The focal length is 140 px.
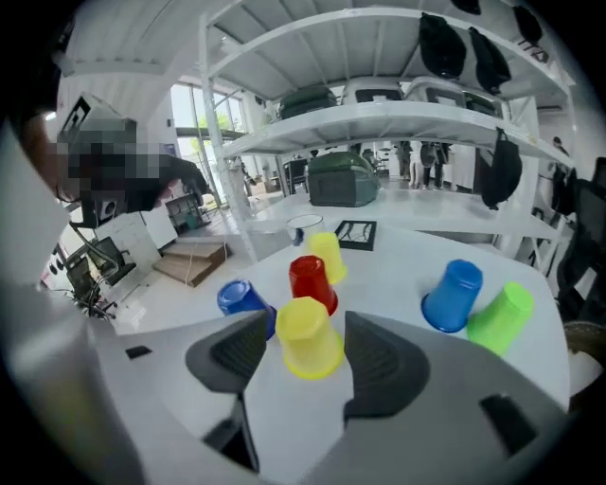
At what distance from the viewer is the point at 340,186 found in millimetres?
594

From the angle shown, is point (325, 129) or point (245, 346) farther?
point (325, 129)

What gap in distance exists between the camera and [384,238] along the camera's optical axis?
347mm

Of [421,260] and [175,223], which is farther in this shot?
[175,223]

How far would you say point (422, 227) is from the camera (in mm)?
432

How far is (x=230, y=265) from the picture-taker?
1611mm

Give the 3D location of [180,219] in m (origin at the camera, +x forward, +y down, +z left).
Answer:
(2.647, -0.544, 2.889)

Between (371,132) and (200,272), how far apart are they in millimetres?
2032

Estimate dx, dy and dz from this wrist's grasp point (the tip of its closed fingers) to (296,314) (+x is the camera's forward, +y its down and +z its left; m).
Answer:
(0.017, 0.013, 0.002)

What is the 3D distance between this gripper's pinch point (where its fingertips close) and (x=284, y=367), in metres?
0.11

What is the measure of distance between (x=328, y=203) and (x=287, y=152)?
647 mm

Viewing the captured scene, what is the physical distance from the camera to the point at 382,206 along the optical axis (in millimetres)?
580

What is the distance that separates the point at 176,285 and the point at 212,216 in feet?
7.55

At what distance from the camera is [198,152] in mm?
3191

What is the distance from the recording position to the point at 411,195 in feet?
2.27

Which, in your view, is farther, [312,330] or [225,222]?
[225,222]

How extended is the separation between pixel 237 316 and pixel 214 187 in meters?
4.50

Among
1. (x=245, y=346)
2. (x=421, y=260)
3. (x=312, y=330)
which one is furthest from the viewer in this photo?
(x=421, y=260)

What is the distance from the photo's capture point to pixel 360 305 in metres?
0.20

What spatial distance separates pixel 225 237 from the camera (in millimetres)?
1745

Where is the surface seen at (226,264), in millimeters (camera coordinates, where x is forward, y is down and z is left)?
(1638, 272, 987)

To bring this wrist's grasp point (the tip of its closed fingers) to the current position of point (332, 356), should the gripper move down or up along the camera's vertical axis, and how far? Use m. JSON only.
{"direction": "down", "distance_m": 0.064}

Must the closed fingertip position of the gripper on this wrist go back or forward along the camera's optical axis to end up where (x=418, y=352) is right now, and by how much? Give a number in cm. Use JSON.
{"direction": "back", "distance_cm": 6.6}

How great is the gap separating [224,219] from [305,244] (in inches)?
118.01

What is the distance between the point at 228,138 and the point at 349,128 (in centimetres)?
591.9

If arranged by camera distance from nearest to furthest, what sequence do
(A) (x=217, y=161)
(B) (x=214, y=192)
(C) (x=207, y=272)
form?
(A) (x=217, y=161), (C) (x=207, y=272), (B) (x=214, y=192)

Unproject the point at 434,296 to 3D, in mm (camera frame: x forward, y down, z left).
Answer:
(147, 73, -172)
